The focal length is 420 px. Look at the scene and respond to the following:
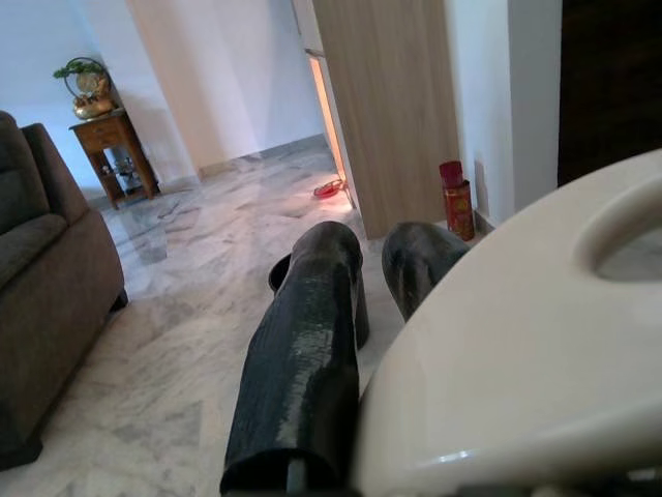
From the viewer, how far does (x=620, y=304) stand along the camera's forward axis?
5.9cm

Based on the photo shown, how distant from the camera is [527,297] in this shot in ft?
0.241

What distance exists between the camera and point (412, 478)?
72 millimetres

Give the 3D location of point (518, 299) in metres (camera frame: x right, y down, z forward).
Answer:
(0.034, 0.010, 0.075)

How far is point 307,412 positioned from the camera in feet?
0.308

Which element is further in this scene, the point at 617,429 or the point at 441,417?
the point at 441,417

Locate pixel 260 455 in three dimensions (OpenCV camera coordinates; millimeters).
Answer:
(-15, 45, 89)

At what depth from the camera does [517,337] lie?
0.229 feet

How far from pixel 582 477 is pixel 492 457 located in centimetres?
1.2

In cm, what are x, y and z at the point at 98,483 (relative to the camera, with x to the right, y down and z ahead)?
(-58.4, 60.2, 104.9)

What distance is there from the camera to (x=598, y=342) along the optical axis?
5.8 cm

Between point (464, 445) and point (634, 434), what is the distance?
2.3cm

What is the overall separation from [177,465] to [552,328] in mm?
1190

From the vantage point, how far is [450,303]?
0.094 metres

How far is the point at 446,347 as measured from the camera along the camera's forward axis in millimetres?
85

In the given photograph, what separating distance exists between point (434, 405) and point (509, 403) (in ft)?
0.055

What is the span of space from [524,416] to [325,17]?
5.154 ft

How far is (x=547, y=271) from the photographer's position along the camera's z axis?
74 millimetres
